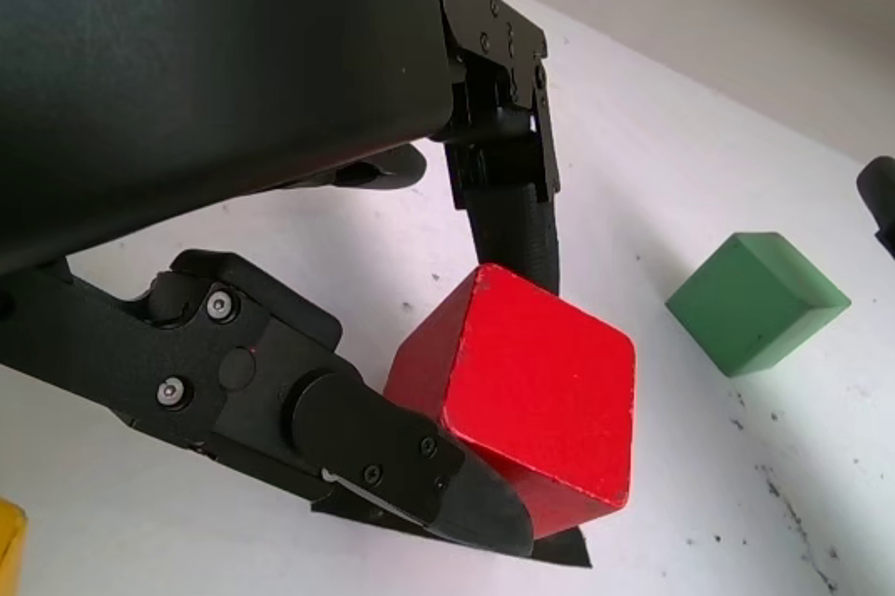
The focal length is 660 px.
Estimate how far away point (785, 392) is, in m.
0.307
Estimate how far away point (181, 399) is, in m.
0.083
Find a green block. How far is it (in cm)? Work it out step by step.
Pixel: (751, 303)
Edges: (707, 353), (804, 256)
Size in pixels = √((804 − 707)² + (353 − 256)²) = 137 px
Physical size ≈ 6.2 cm
Depth = focal length × physical size ÷ size in pixels = 660 × 6.2 ÷ 137 = 29.9 cm
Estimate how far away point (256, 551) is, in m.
0.137
